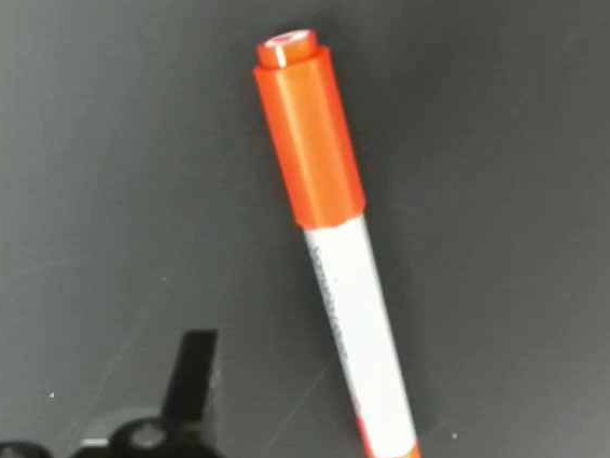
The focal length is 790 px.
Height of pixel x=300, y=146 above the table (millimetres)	16
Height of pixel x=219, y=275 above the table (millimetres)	0
